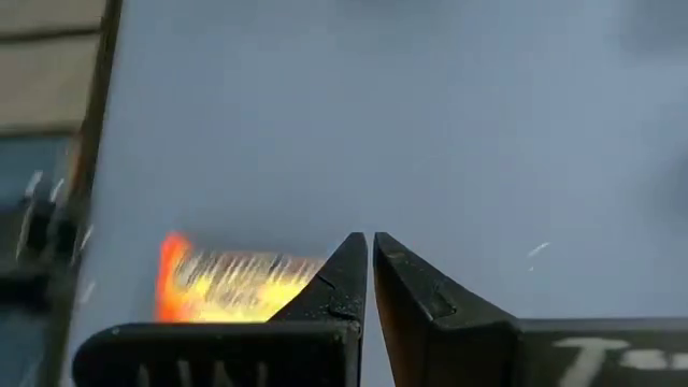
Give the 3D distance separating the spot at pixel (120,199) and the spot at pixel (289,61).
around 0.194 metres
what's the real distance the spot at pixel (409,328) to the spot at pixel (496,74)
around 0.298 metres
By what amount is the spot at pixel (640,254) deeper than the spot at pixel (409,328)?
around 0.184 metres
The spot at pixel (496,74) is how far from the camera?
around 0.311 metres
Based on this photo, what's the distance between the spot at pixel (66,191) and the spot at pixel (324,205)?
around 0.228 metres
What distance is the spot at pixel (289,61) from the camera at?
around 0.332 metres
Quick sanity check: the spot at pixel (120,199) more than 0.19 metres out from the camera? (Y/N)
Y
